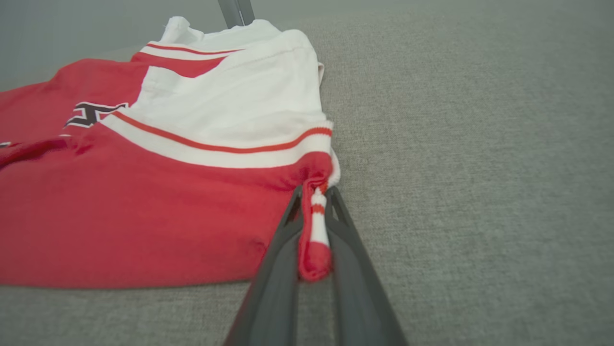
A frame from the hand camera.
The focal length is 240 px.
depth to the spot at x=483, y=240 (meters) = 0.100
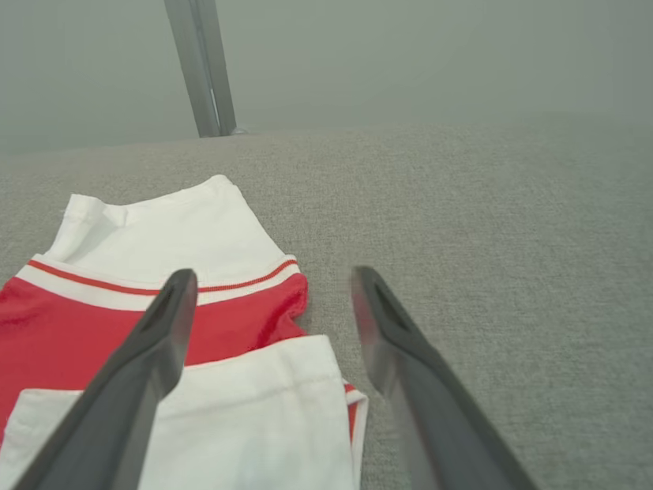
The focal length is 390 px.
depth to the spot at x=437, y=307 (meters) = 0.204
